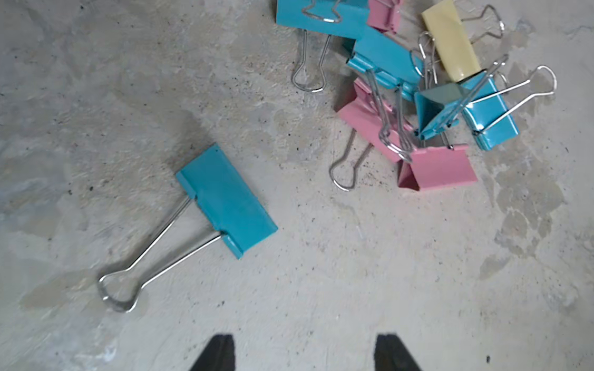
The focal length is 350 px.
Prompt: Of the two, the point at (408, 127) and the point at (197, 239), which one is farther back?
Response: The point at (408, 127).

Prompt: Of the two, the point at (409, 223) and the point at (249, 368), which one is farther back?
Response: The point at (409, 223).

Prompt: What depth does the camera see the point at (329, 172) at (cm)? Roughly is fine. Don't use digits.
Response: Twenty-one centimetres.

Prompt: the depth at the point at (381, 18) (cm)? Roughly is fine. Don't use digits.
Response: Twenty-one centimetres.

